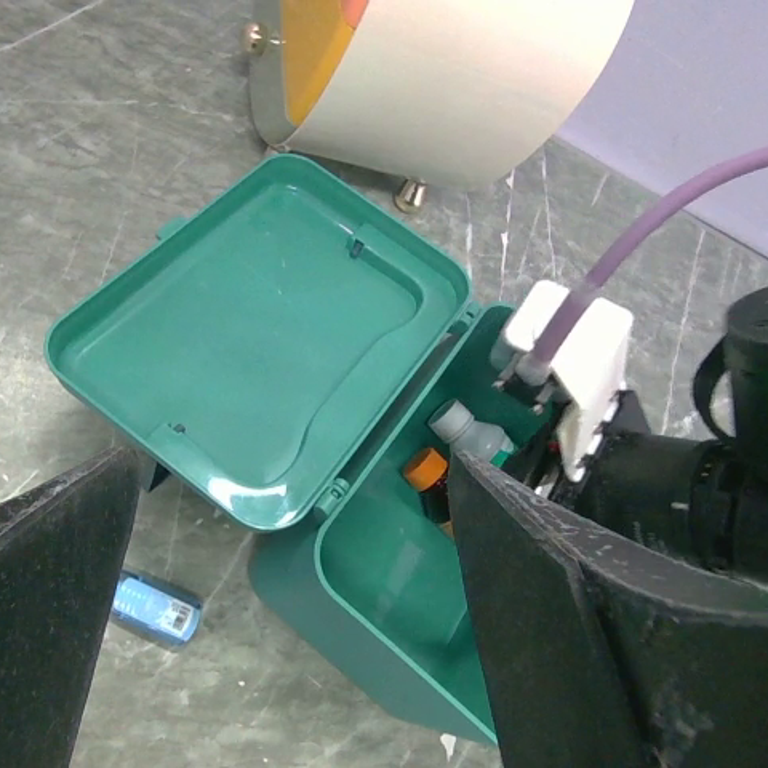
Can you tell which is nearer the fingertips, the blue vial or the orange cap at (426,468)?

blue vial

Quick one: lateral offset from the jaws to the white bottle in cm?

9.3 to the right

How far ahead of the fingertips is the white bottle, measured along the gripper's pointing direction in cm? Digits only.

19.0

